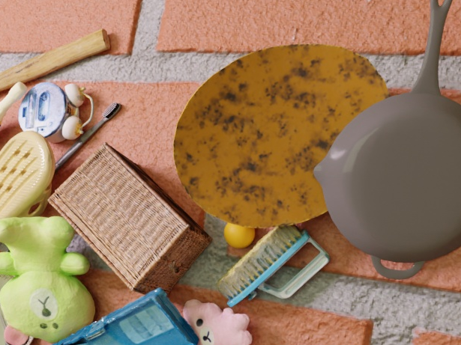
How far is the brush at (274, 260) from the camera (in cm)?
86.6
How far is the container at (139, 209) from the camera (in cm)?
93.4
